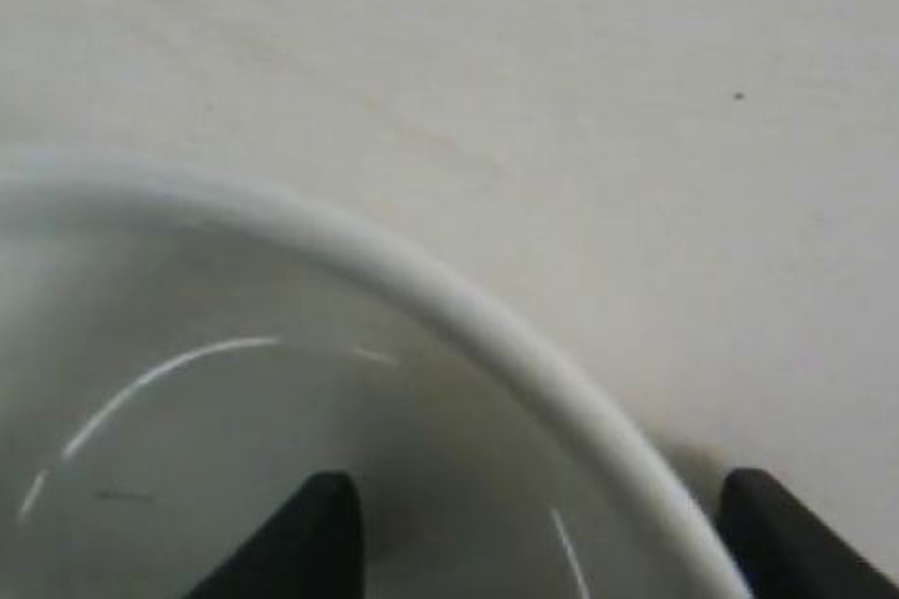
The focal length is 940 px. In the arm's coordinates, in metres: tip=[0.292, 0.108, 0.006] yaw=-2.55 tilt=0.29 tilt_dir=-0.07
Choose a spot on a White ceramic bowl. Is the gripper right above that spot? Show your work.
White ceramic bowl: pixel (170, 344)
Going straight down, the gripper lands at: (547, 525)
Gap right in the picture ≈ -0.049 m
Gap up in the picture ≈ 0.022 m
Picture right, in the arm's axes = (cos(yaw), sin(yaw)) = (cos(-2.55), sin(-2.55)) = (-0.830, -0.558)
Picture up, in the arm's axes = (-sin(yaw), cos(yaw)) = (0.558, -0.830)
Move = gap right · picture right + gap up · picture up = -0.049 · (-0.830, -0.558) + 0.022 · (0.558, -0.830) = (0.053, 0.009) m
Goal = tip + move = (0.292, 0.108) + (0.053, 0.009) = (0.345, 0.117) m
Distance to move = √(0.053² + 0.009²) = 0.054 m
Lined up (within 0.02 m)? 0.054 ≥ 0.02, so no
